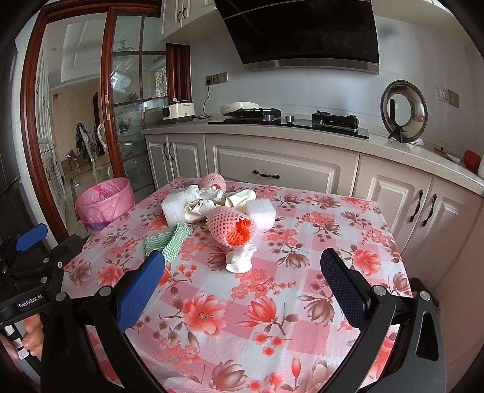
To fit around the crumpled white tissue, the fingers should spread 5 centimeters.
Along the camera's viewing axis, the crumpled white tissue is 32 centimeters out.
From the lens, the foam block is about 42 centimeters away.
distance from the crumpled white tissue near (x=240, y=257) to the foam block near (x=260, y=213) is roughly 14 centimeters
